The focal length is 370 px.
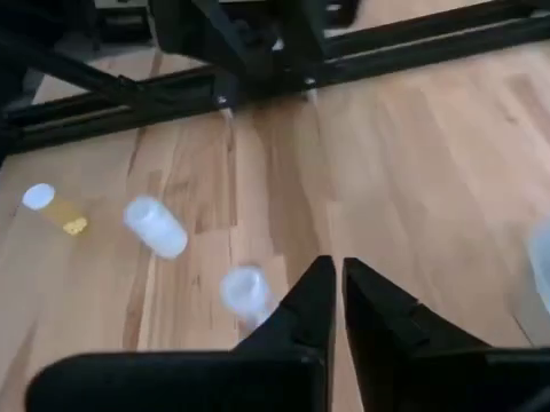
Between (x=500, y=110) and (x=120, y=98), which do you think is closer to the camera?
(x=500, y=110)

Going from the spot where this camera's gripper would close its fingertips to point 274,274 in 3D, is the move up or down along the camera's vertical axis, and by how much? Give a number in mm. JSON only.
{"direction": "down", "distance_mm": 41}

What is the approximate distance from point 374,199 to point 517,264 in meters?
0.13

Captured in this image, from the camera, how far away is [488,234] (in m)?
0.30

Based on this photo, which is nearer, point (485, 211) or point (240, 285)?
point (240, 285)

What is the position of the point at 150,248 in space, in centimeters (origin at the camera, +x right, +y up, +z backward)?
(-12.2, -4.3, -37.7)

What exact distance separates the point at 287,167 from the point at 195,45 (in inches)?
7.53

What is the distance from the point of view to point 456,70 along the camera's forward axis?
420 mm

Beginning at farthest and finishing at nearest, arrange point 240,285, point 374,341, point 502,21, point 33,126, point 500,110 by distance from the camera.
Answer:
point 33,126 → point 502,21 → point 500,110 → point 240,285 → point 374,341

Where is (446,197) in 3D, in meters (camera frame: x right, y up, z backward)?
(0.158, 0.008, -0.328)

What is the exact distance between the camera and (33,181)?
482 millimetres

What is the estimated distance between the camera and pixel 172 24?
0.22 meters

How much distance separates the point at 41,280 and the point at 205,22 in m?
0.32

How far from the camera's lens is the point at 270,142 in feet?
1.39

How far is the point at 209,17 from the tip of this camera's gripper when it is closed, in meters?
0.16

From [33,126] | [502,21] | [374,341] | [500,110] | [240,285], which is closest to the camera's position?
[374,341]

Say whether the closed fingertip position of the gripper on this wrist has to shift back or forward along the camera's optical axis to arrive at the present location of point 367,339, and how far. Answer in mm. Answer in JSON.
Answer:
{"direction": "back", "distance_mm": 33}

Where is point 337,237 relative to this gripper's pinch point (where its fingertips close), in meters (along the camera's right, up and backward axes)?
(0.037, -0.010, -0.225)

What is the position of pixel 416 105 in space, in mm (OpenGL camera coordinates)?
(159, 112, -402)

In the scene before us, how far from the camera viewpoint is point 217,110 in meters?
0.48

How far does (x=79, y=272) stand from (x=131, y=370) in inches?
15.42

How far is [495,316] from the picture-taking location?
0.855 feet

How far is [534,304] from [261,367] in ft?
0.99

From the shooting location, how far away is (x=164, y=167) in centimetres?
44.0

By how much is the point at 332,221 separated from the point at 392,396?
28.5cm

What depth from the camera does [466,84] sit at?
0.40m

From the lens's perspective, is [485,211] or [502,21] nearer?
[485,211]
